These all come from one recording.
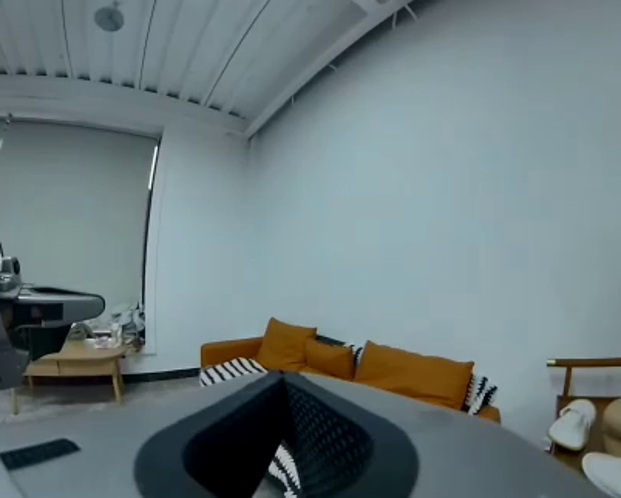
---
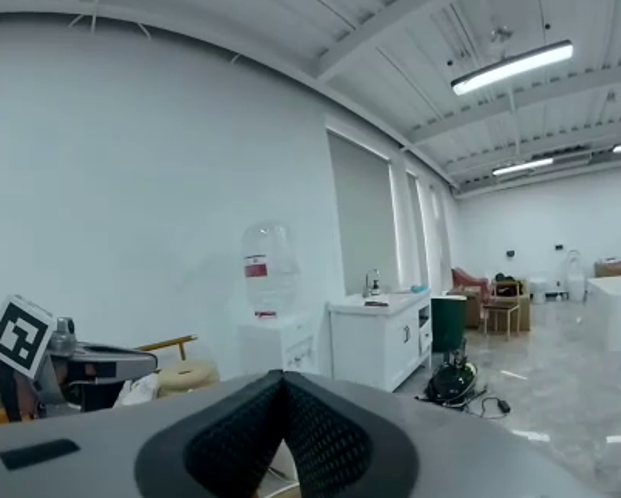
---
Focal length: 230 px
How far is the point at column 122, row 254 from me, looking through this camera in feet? 3.1
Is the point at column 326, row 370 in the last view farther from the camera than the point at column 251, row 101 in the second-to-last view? No
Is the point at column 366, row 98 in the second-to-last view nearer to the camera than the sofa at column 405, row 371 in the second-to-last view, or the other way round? sofa at column 405, row 371 in the second-to-last view
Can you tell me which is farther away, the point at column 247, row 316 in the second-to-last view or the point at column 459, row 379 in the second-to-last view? point at column 247, row 316 in the second-to-last view
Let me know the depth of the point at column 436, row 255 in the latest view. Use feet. 13.5
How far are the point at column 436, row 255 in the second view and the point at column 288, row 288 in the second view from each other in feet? 12.7
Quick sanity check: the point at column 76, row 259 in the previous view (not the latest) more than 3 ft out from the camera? Yes
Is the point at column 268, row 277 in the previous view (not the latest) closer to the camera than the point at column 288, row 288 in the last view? No
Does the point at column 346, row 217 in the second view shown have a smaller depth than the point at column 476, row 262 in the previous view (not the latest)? No
